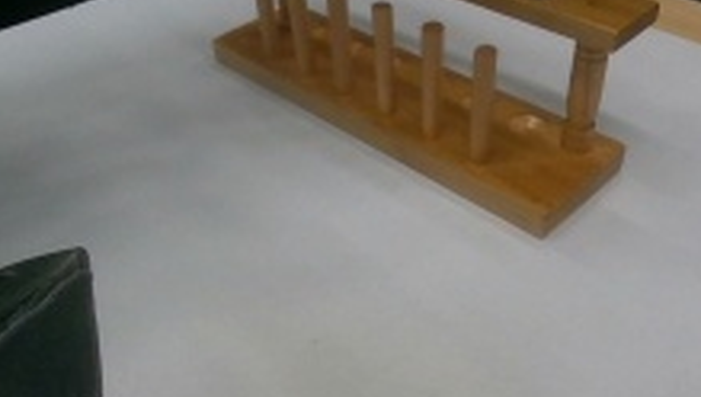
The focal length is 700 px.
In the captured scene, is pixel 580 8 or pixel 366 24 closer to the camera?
pixel 580 8

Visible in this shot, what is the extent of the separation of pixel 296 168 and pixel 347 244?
63 mm

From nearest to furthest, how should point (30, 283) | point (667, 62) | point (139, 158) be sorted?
point (30, 283) < point (139, 158) < point (667, 62)

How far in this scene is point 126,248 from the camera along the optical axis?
315mm

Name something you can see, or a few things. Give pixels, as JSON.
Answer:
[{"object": "wooden rack", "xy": [440, 94]}]

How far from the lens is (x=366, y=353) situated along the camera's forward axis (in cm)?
26.1

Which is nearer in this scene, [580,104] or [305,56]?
[580,104]

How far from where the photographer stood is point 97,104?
412 mm

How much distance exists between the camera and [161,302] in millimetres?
288

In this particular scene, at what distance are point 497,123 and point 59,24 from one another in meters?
0.327

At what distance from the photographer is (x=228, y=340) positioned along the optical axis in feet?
0.885

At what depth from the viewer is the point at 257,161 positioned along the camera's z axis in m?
0.360

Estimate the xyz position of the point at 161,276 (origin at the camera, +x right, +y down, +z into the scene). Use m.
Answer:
(-0.081, 0.034, 0.300)

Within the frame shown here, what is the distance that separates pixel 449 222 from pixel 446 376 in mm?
85

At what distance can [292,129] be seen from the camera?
0.380 meters

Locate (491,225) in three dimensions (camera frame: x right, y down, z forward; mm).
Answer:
(64, 12, 313)

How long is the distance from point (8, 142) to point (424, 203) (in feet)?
0.762

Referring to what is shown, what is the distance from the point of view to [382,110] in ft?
1.169
